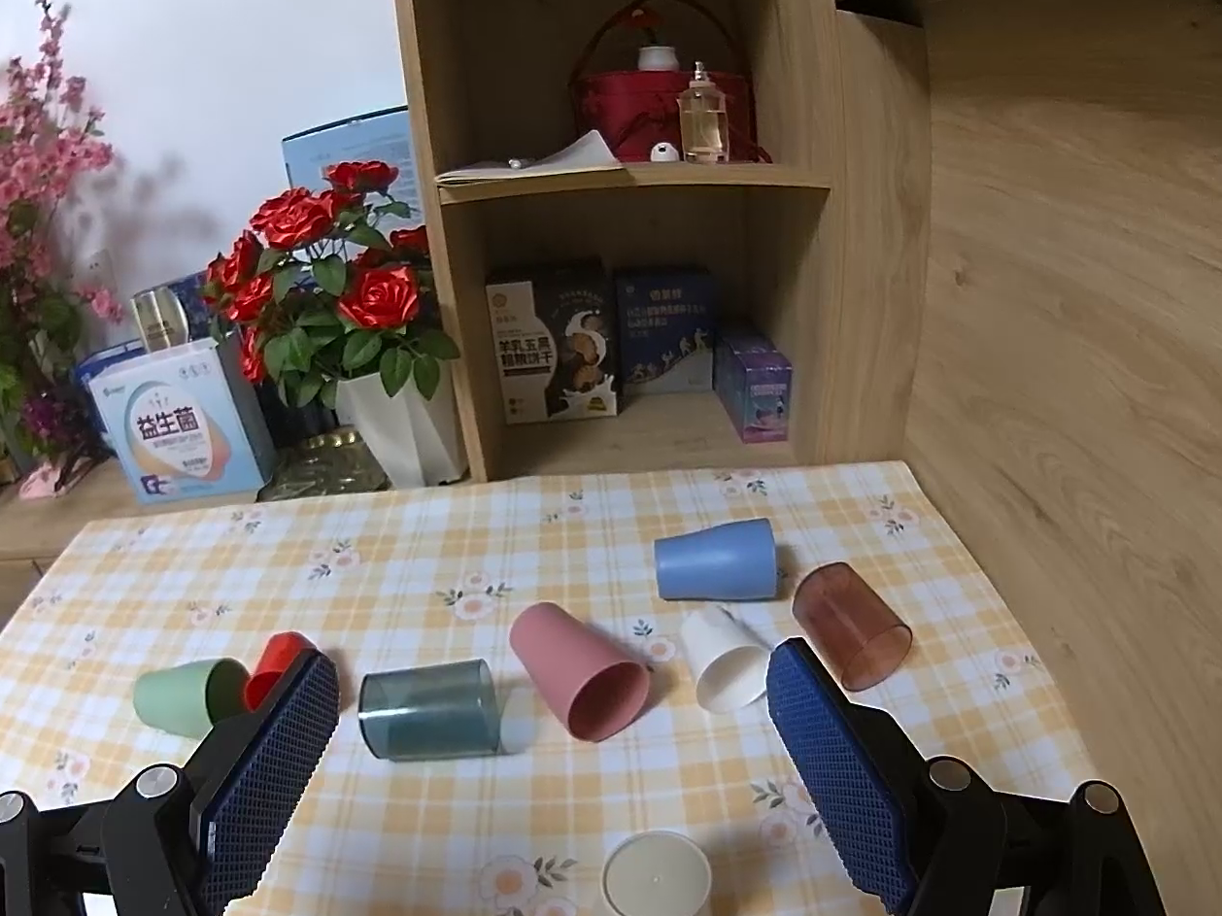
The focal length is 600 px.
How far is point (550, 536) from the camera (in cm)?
64.2
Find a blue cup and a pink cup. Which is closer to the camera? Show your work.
Blue cup: pixel (715, 560), depth ≈ 50.0 cm
Pink cup: pixel (581, 673), depth ≈ 39.5 cm
Comparison: 39.5 < 50.0
Answer: pink cup
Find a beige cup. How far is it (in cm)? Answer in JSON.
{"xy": [652, 902], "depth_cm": 22.7}
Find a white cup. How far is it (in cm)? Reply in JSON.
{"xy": [726, 661], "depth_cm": 43.5}
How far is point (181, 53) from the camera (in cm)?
69.6
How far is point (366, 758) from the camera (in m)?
0.424
